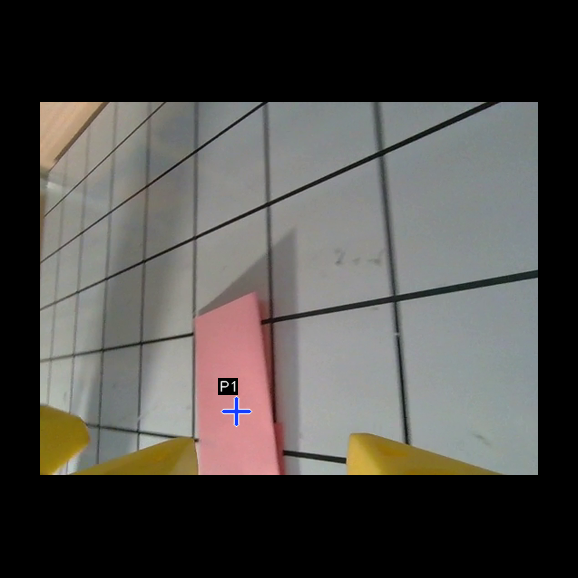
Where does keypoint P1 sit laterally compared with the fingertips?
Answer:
24 millimetres left
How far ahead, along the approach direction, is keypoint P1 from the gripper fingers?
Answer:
167 millimetres
